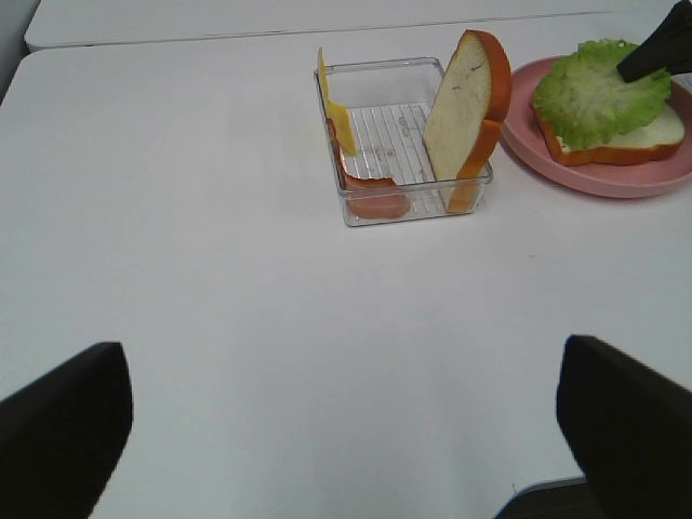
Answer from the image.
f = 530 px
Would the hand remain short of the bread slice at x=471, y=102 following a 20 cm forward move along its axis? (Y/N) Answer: Y
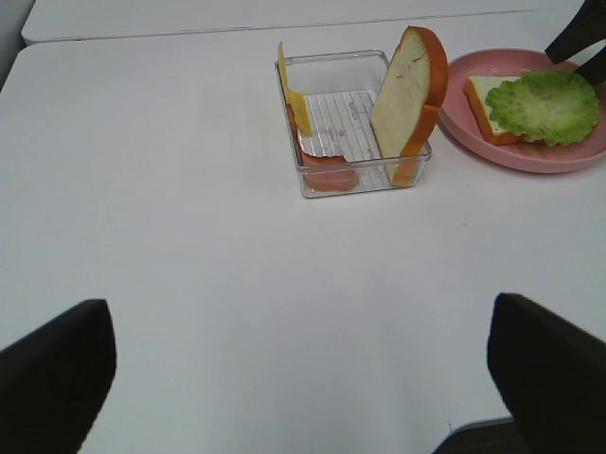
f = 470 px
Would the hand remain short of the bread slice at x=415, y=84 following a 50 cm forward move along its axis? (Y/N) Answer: N
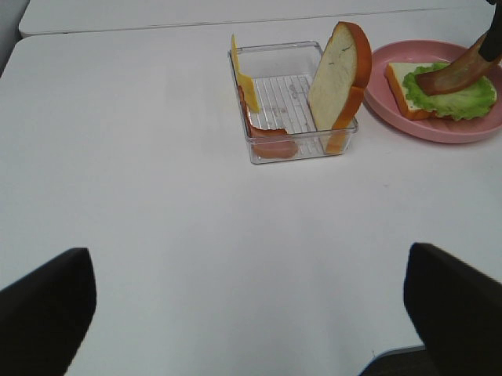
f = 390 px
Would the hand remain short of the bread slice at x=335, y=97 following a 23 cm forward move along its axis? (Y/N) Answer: Y
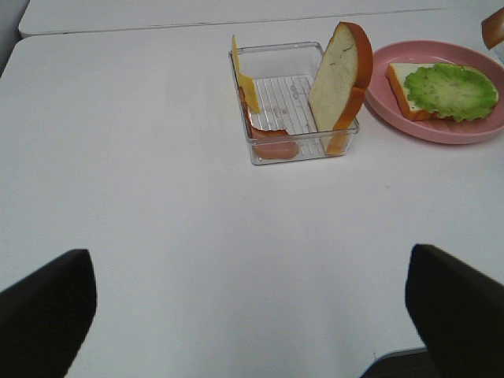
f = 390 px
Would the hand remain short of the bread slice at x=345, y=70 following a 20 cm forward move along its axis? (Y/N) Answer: Y
